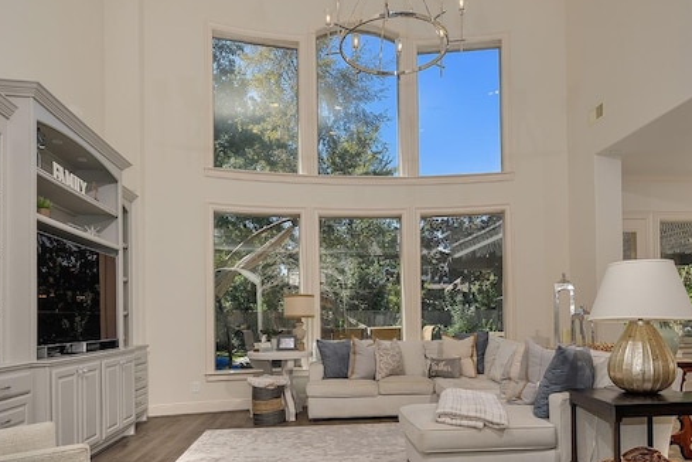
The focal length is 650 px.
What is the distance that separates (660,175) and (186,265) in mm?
5993

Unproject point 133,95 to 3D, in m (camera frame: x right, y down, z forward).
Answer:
(-2.36, -1.50, 7.35)

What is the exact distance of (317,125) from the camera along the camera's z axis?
805cm

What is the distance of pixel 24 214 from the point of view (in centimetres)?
429

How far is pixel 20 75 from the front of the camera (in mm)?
5494

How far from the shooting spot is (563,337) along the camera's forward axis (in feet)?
22.5

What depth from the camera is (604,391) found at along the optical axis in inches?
148

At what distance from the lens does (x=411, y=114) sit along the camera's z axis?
26.7 ft

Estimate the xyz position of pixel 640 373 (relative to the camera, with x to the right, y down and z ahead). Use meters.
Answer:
(1.62, 0.78, 3.52)

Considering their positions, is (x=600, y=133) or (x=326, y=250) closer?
(x=600, y=133)

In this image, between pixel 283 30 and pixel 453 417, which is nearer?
pixel 453 417

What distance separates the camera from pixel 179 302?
7.34m

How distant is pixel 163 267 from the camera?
7.33 meters

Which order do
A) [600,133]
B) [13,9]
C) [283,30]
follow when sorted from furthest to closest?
[283,30], [600,133], [13,9]

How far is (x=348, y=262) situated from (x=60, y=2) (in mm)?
4135

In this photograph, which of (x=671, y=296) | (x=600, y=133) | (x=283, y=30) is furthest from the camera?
(x=283, y=30)

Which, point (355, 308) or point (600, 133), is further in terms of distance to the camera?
point (355, 308)

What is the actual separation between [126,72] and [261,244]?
8.00ft

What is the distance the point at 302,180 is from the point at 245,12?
2.12m

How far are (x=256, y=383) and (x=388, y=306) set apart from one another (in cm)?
214

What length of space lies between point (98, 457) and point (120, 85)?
4043 millimetres

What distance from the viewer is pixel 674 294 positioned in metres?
3.51

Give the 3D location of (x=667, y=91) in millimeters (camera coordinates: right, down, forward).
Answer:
(2677, -1162, 5358)
